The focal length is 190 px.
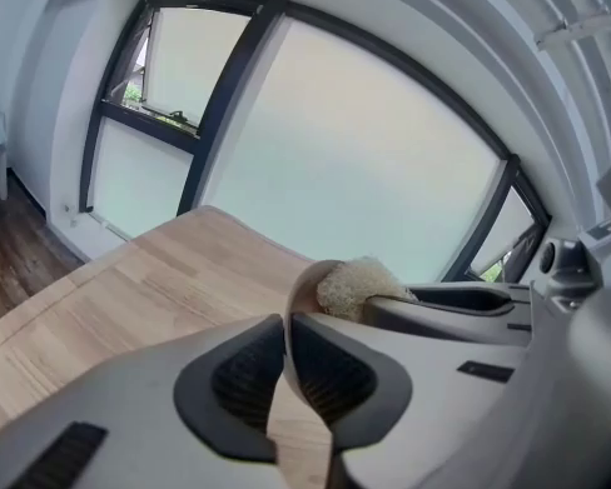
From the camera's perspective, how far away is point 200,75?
734mm

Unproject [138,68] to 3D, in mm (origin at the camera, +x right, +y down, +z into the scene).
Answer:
(-1092, -1140, 616)

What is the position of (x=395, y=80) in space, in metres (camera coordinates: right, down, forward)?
(0.488, -0.811, 0.709)

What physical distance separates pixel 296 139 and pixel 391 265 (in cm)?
92.4

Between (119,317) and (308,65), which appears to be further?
(308,65)

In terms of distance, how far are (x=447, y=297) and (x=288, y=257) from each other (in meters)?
0.51

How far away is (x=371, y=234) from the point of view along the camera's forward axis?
1054 millimetres

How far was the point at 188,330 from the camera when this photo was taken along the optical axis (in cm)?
24.5

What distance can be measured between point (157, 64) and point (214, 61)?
0.50 metres

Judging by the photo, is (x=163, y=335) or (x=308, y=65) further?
(x=308, y=65)

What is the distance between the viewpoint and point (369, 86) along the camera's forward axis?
0.73 metres

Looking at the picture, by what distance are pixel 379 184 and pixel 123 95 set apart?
175.5 centimetres

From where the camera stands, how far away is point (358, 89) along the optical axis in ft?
2.41

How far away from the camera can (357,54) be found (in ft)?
2.13

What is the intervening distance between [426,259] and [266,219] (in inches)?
40.69

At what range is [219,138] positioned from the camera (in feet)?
2.47

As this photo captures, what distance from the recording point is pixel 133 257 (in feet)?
0.90

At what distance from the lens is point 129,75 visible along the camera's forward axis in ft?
1.97

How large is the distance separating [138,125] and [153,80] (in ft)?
1.63

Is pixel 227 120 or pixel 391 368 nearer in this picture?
pixel 391 368

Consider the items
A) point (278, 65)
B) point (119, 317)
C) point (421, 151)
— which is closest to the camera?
point (119, 317)

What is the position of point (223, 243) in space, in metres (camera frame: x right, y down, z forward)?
(-0.222, 0.000, 0.484)

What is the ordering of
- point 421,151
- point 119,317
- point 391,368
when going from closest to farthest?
point 391,368, point 119,317, point 421,151
